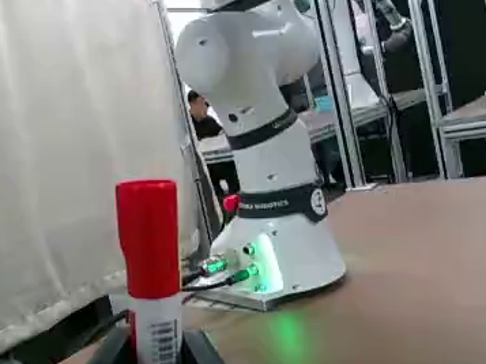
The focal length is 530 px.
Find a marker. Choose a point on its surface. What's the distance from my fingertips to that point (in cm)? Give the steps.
Where the fingertips would meet: pixel (163, 348), depth ≈ 15.6 cm
Marker: pixel (146, 205), depth ≈ 13.4 cm
Ahead = object depth - fingertip depth = 13.4 - 15.6 = -2.2 cm
Right of the fingertips ≈ -0.3 cm
Down from the fingertips ≈ -4.4 cm
Distance = √(ahead² + right² + down²) = √((-2.2)² + (-0.3)² + (-4.4)²) = 4.9 cm
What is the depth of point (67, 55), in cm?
150.1
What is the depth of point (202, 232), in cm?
180.0
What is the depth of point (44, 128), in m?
1.415
